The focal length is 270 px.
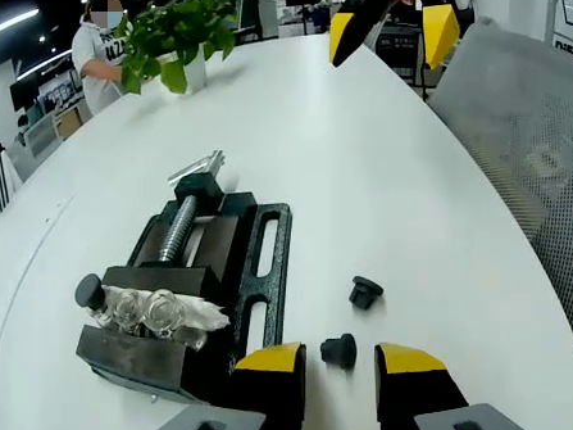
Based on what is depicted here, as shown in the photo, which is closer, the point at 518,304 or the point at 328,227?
the point at 518,304

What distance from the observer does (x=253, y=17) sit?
60.50 inches

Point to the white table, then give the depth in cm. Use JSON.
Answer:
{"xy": [454, 240], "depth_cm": 16.4}

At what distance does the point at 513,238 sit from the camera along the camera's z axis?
5.98 inches

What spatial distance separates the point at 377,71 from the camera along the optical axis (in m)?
0.543

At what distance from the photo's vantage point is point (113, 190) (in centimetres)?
32.0

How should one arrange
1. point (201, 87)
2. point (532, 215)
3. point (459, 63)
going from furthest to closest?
point (201, 87)
point (459, 63)
point (532, 215)

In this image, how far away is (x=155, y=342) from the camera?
0.101 m

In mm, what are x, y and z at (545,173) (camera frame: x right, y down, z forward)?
(231, -43, 161)

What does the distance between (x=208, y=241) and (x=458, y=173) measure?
225 mm

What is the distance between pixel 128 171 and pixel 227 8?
0.501 m

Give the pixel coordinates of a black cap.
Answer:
(90, 292)

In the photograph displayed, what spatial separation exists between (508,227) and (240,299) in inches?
8.04

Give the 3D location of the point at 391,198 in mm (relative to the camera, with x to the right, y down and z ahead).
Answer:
(84, -14, 208)

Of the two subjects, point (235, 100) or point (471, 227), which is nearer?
point (471, 227)

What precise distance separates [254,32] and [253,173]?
1866 mm

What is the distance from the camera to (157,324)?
0.337ft

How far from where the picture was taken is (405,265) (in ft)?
0.519

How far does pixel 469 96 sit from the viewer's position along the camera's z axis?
0.885 feet
